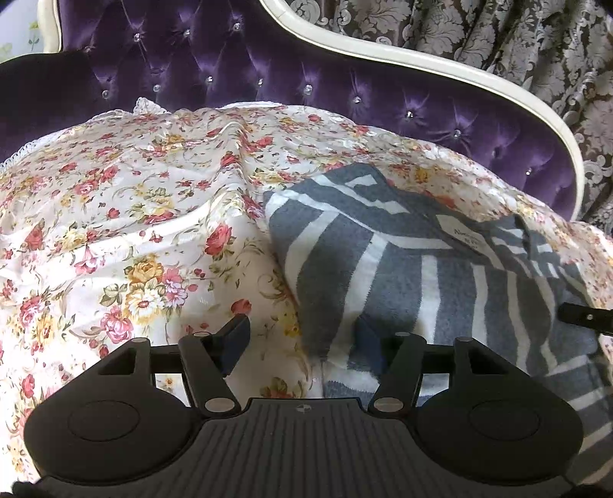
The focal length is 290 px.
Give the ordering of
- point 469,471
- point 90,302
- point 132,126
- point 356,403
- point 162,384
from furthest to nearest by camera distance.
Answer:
point 132,126 → point 90,302 → point 162,384 → point 356,403 → point 469,471

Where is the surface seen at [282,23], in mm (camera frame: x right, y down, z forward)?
(-40, -452, 420)

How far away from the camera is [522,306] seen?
0.569 ft

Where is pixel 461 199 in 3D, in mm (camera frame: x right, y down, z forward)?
(217, -77, 341)

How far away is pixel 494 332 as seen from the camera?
0.157m

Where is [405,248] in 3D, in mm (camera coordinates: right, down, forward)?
(80, -5, 213)

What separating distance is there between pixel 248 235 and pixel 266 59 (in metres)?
0.442

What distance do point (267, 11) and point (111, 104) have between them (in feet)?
1.180

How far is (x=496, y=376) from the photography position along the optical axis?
6.2 cm

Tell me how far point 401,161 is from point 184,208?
290mm

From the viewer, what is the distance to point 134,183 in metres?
0.241

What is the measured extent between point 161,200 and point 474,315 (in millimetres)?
265

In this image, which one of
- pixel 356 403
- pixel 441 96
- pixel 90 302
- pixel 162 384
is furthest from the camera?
pixel 441 96

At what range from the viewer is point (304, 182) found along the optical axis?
0.267 m

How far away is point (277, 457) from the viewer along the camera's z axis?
44 millimetres

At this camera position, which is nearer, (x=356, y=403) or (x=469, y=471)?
(x=469, y=471)

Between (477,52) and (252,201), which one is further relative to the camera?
(477,52)

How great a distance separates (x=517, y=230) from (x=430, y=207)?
15.7cm

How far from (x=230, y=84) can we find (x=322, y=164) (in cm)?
31.8

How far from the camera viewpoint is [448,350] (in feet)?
0.285

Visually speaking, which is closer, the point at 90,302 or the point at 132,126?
the point at 90,302

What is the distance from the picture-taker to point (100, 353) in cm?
13.2

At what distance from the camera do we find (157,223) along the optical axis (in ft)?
0.660
